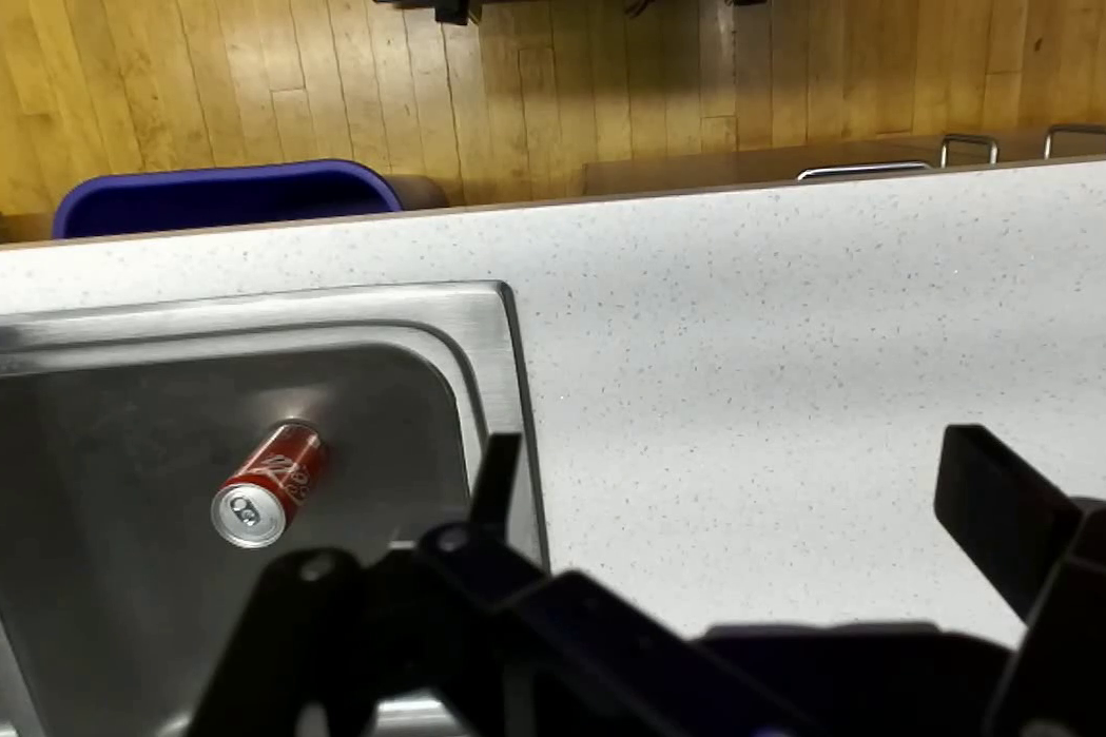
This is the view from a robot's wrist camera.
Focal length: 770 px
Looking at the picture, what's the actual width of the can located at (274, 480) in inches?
2.0 inches.
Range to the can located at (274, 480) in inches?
22.5 inches.
